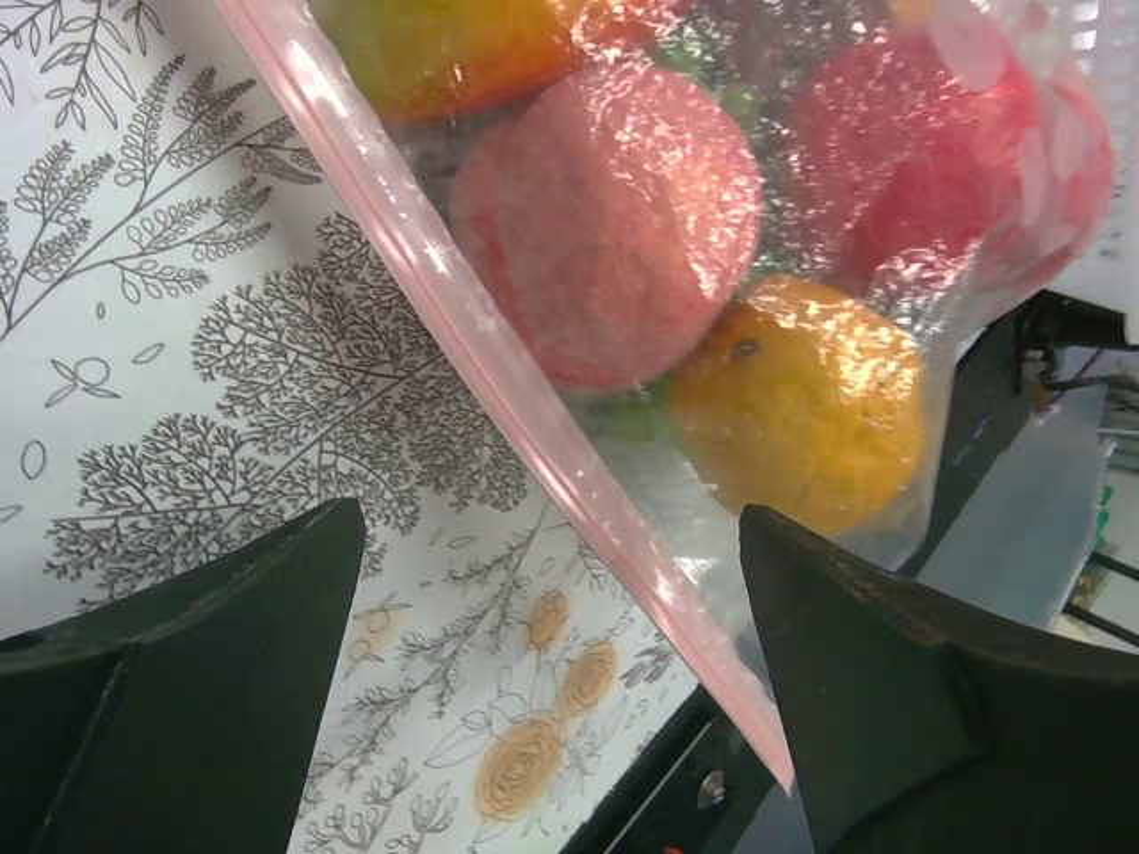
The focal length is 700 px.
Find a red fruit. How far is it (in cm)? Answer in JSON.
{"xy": [607, 209], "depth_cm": 14.0}
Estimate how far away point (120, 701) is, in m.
0.07
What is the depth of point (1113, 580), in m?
2.05
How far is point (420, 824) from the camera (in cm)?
22.3
